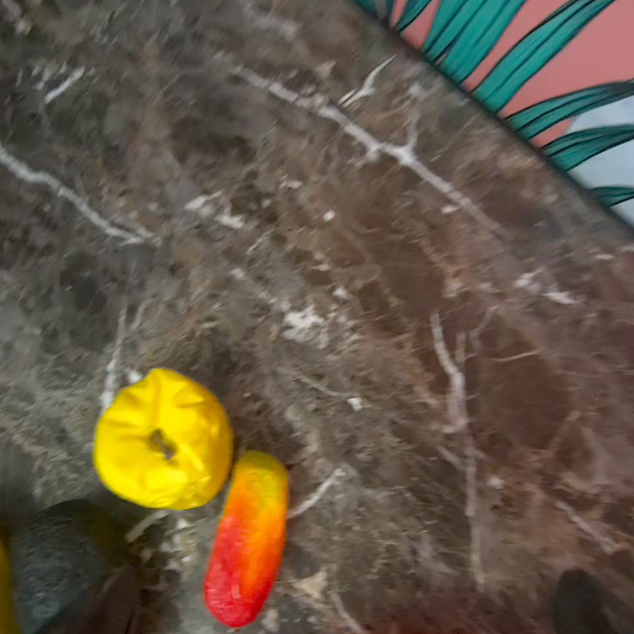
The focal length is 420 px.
**If every pixel's x were replaced by width minus x, which side would the bumpy round yellow fruit at pixel (162, 440) land on, right or left? Format: JSON**
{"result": "right"}

**If a level laser beam moves downward across the image from its top, which of the slim red-orange-green fruit at pixel (249, 541) or the bumpy round yellow fruit at pixel (162, 440) does it cross first? Format: JSON**
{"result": "the bumpy round yellow fruit"}

